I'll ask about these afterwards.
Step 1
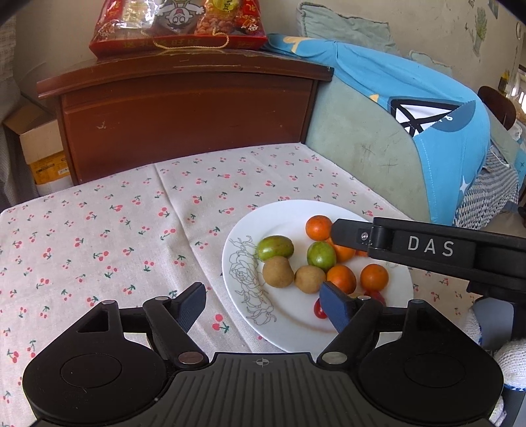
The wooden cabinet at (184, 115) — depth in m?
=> 0.341 m.
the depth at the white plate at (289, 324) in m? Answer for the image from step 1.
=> 0.190 m.
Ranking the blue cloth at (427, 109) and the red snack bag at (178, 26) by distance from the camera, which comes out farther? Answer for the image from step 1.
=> The red snack bag.
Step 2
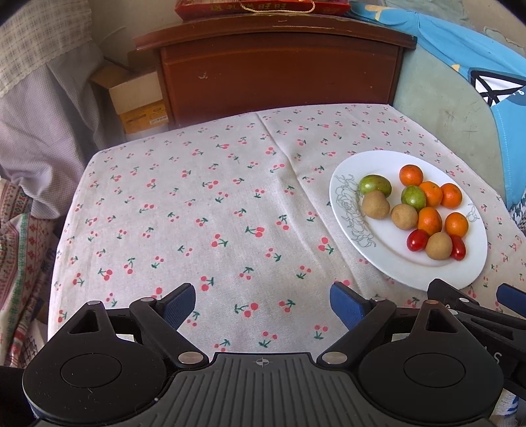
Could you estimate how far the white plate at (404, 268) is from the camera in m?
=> 0.191 m.
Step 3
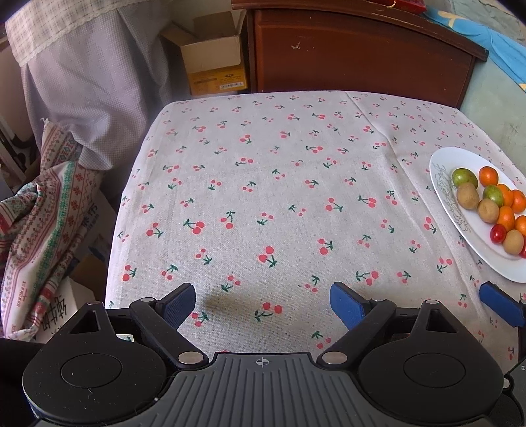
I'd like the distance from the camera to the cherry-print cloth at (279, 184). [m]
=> 0.228 m.
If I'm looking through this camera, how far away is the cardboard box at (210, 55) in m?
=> 0.409 m.
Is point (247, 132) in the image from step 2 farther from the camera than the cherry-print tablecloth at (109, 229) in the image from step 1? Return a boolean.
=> True
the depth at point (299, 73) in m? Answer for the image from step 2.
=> 0.358 m.
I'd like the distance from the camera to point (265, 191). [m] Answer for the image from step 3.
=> 0.222 m.
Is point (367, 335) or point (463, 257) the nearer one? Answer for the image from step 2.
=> Point (367, 335).
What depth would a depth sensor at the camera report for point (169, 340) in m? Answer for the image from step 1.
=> 0.067 m.
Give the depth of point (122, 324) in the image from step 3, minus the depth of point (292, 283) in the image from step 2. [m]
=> -0.120 m.
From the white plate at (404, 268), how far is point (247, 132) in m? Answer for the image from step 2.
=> 0.275 m.
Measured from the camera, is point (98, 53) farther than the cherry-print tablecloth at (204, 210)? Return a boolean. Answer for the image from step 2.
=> True
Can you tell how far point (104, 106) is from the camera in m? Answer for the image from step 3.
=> 0.361 m.
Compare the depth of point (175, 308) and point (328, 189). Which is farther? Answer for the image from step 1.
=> Point (328, 189).
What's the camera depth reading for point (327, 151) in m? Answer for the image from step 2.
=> 0.306 m.
